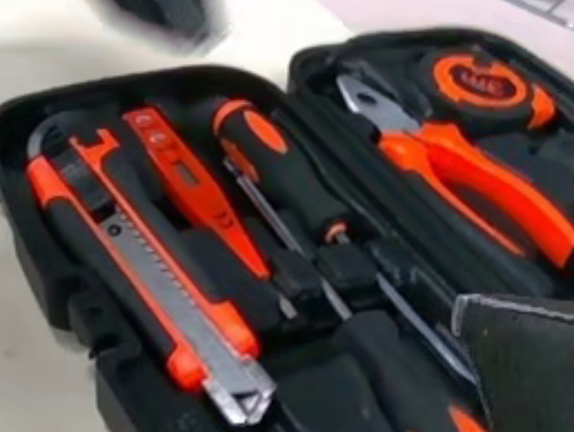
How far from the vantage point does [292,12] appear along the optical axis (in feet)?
1.698

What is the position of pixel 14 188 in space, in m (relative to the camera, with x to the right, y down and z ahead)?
(-0.102, -0.011, 0.322)

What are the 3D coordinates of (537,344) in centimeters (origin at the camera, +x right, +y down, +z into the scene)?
(2.4, 1.3, 9.0)

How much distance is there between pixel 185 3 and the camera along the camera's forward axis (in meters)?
0.295

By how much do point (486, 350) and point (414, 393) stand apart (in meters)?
0.192

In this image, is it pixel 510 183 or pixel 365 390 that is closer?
pixel 365 390

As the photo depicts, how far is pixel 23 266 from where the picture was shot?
31.7cm

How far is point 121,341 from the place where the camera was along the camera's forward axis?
0.282 metres

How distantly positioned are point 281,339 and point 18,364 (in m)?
0.090

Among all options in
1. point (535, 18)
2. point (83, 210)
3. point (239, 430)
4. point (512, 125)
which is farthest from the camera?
point (535, 18)

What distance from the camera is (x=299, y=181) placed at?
1.170 ft

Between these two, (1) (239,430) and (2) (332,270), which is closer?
(1) (239,430)

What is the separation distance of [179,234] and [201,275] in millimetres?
22

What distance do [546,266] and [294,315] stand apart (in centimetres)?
11.4

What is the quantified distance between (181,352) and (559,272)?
163 millimetres

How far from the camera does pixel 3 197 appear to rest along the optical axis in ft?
1.050

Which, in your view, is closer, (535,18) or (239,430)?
(239,430)

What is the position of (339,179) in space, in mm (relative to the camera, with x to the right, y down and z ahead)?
(20, -14, 364)

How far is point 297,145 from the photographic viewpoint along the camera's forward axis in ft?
1.236

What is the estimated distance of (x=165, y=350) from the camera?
27.6 centimetres

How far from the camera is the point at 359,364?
0.976 ft

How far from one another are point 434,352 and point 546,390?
8.68 inches

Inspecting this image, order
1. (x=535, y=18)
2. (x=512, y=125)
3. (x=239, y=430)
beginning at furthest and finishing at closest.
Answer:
(x=535, y=18) → (x=512, y=125) → (x=239, y=430)
